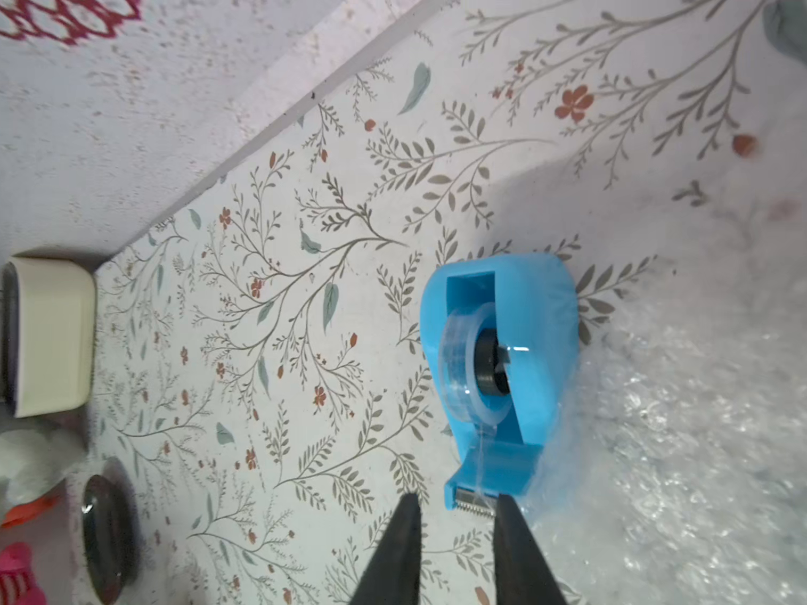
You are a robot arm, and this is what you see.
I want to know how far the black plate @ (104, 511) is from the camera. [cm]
About 45.9cm.
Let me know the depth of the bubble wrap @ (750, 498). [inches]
Its depth is about 4.9in.
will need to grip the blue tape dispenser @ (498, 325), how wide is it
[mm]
Maybe 51mm.
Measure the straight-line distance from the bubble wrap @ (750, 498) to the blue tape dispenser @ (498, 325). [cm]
Roughly 10.4cm in a straight line.
